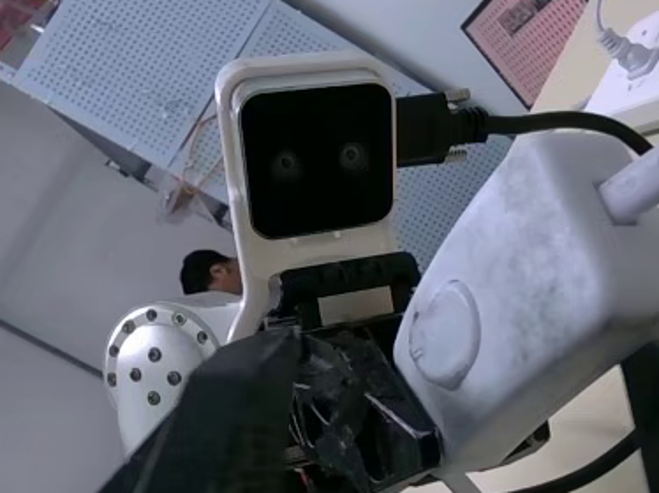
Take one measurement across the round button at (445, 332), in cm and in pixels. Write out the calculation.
Real size ≈ 1.5 cm
Endpoints: (433, 382), (458, 283)
Size in pixels = √((458 - 433)² + (382 - 283)²) = 102 px
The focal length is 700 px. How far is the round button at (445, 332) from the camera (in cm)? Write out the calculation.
Depth = focal length · real size / size in pixels = 700 · 1.5 / 102 = 10.3 cm
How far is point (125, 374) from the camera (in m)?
0.292
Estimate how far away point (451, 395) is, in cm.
9.4
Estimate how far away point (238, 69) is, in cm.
17.3
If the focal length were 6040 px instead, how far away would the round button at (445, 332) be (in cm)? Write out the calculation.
Depth = focal length · real size / size in pixels = 6040 · 1.5 / 102 = 88.8 cm
